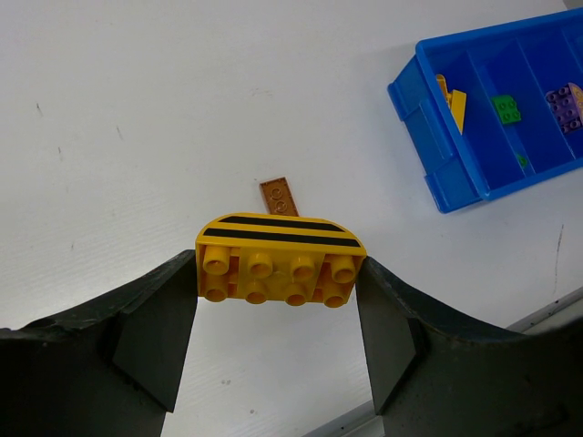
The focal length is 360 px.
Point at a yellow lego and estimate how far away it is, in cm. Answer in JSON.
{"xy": [258, 259], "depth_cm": 12.9}
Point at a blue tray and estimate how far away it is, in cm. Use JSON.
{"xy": [523, 59], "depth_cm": 46.3}
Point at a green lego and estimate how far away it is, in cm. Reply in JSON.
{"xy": [505, 105], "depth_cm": 48.3}
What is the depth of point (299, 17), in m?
0.477
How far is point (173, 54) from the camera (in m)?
0.429
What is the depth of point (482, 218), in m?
0.471
